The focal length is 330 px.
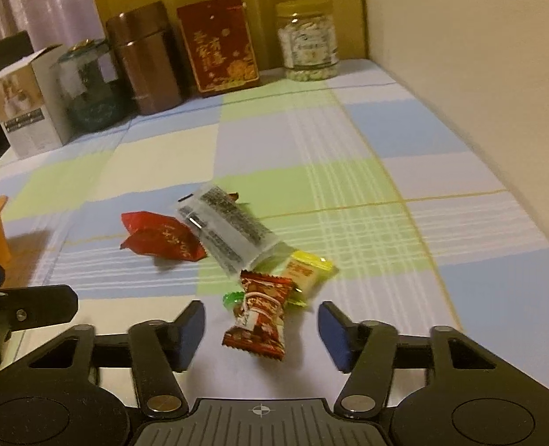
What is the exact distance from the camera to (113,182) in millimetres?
383

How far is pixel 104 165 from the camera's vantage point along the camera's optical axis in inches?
16.63

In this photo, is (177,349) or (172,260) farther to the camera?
(172,260)

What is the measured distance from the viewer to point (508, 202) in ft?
0.83

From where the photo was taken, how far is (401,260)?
229mm

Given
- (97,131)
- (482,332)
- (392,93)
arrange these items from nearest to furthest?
(482,332)
(392,93)
(97,131)

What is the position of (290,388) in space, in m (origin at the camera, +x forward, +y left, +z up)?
(0.172, -0.010, -0.095)

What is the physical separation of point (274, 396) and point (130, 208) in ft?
0.83

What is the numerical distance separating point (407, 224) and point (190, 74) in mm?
480

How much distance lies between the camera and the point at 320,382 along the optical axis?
6.81 inches

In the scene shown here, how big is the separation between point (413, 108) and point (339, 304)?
0.32 m

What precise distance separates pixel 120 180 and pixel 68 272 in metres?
0.15

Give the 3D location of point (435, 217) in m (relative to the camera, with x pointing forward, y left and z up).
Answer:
(0.254, -0.136, 0.005)

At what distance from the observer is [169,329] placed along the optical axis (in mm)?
93

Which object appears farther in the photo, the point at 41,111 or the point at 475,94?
the point at 41,111

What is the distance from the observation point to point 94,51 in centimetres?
45.3

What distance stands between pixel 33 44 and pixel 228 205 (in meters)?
1.66

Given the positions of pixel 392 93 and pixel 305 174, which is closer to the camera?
pixel 305 174

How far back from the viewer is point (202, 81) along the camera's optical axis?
1.693ft

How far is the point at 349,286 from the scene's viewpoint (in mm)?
220

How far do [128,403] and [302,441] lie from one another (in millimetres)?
165

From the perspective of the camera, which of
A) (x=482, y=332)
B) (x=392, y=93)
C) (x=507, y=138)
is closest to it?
(x=482, y=332)

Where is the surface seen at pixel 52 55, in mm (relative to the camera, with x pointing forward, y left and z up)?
(461, 415, 321)
